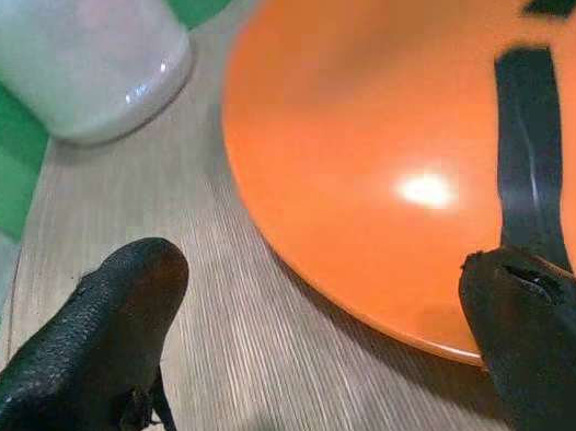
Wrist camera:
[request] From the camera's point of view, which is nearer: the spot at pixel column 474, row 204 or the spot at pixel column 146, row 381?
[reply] It's the spot at pixel column 146, row 381.
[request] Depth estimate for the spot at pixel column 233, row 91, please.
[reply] Looks like 0.199 m.
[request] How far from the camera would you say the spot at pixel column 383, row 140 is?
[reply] Somewhere near 0.170 m.
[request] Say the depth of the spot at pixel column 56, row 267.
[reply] Its depth is about 0.226 m.
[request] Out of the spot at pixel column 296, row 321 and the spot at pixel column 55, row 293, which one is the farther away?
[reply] The spot at pixel column 55, row 293 is the more distant one.
